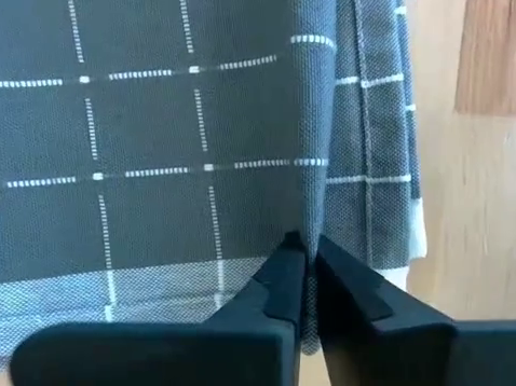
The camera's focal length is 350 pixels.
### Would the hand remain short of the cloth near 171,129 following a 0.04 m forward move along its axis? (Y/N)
N

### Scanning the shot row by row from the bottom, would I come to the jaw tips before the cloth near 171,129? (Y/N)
Y.

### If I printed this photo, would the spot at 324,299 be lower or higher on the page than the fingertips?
The spot at 324,299 is lower in the photo.

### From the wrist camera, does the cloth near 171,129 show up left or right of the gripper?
Relative to the gripper, the cloth near 171,129 is on the left.

